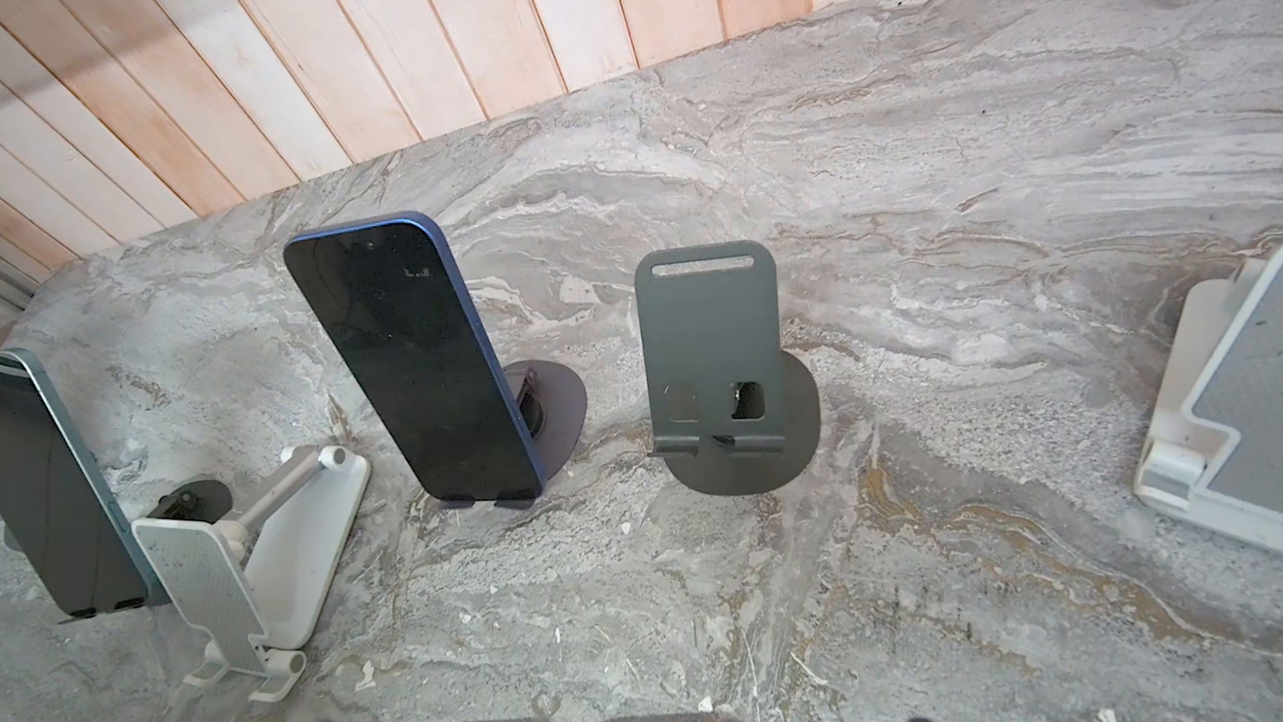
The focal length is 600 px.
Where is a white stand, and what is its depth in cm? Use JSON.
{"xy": [251, 606], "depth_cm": 30.3}
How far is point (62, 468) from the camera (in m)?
0.33
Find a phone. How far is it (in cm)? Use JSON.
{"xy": [376, 274], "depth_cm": 23.7}
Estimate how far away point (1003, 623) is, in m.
0.23
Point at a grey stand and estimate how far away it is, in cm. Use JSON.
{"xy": [735, 405], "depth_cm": 25.7}
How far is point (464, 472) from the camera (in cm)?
30.7
